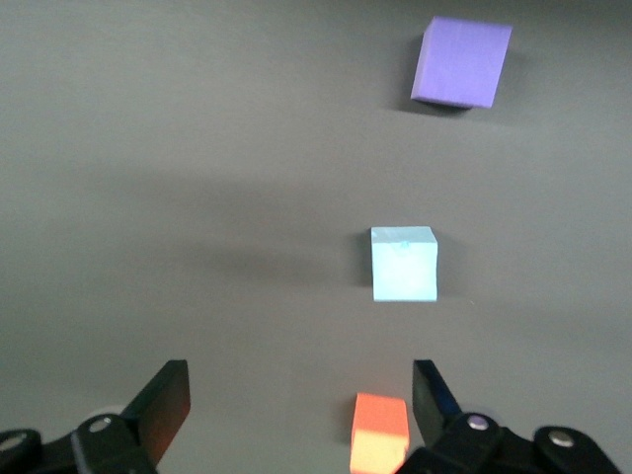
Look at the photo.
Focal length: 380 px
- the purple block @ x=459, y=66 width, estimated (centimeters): 6.4
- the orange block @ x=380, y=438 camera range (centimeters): 42.5
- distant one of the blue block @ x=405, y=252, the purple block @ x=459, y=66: blue block
